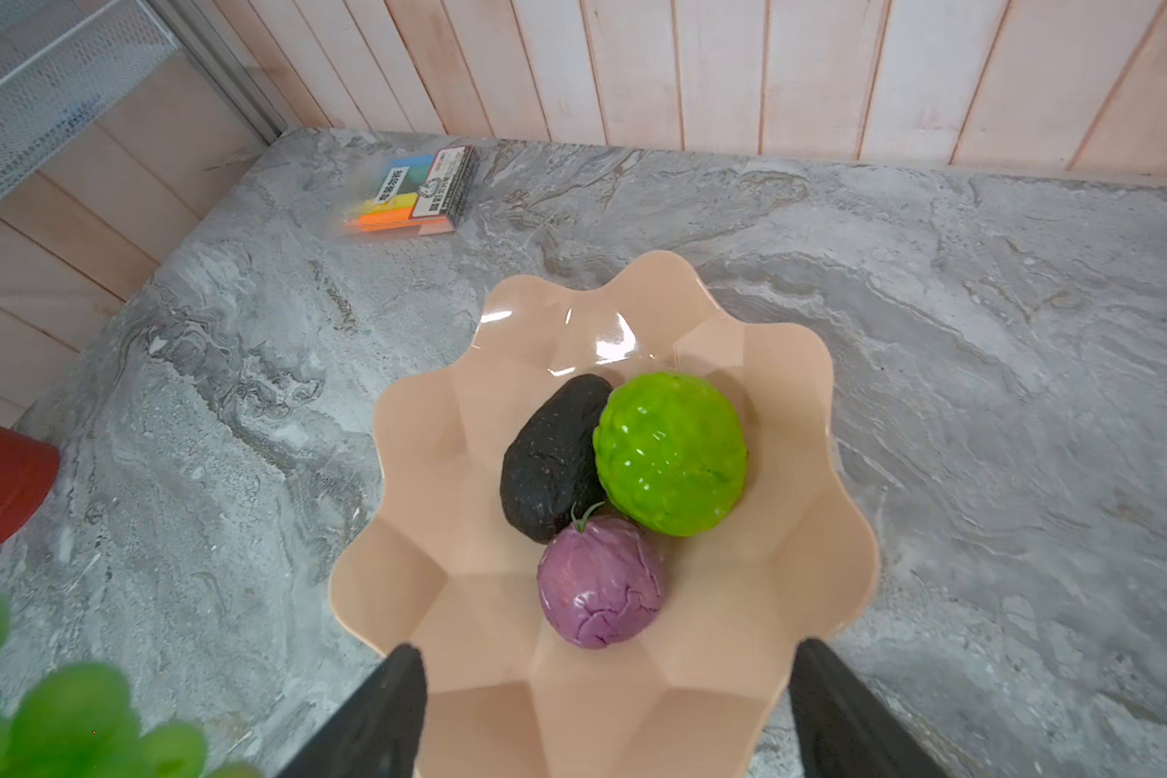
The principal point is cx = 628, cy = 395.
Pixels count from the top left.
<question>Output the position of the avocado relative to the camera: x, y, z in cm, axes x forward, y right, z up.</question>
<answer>(25.0, -2.9, -4.5)</answer>
